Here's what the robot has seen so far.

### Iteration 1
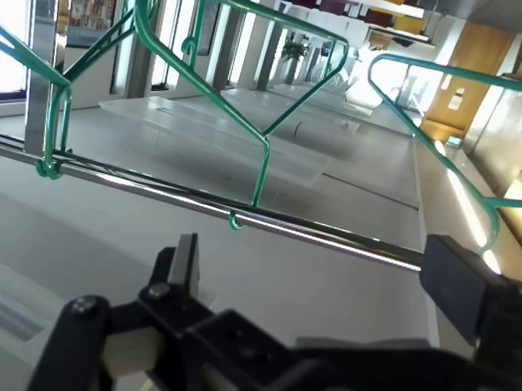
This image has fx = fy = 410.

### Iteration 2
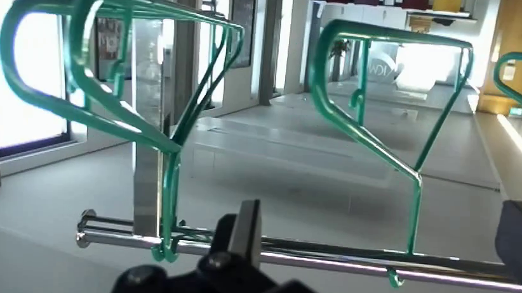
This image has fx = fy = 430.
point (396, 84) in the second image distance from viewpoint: 742 centimeters

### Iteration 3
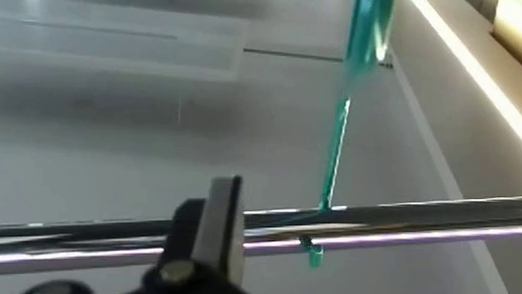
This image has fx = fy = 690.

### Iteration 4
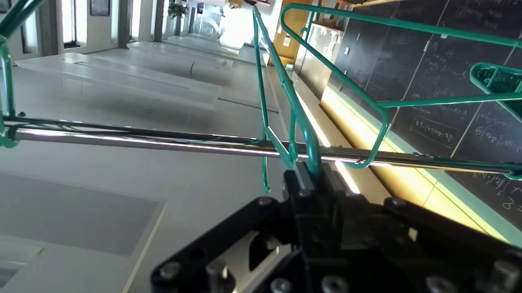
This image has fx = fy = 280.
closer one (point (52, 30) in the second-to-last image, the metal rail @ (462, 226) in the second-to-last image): the metal rail @ (462, 226) in the second-to-last image
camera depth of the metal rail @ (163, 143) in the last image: 35 centimeters
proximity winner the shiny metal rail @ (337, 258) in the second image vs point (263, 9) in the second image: the shiny metal rail @ (337, 258) in the second image
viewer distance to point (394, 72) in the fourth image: 356 centimeters
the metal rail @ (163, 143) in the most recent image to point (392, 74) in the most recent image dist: 386 centimeters
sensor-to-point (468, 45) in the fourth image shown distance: 246 centimeters
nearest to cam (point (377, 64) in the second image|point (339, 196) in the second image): point (339, 196) in the second image
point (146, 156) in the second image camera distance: 39 centimeters
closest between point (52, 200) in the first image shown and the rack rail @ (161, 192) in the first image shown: the rack rail @ (161, 192) in the first image shown
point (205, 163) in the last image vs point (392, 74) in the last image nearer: point (205, 163) in the last image
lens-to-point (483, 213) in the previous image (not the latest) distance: 44 centimeters
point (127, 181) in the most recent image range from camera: 236 centimeters
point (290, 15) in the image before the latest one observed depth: 636 centimeters
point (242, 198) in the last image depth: 249 centimeters
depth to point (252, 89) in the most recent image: 646 centimeters
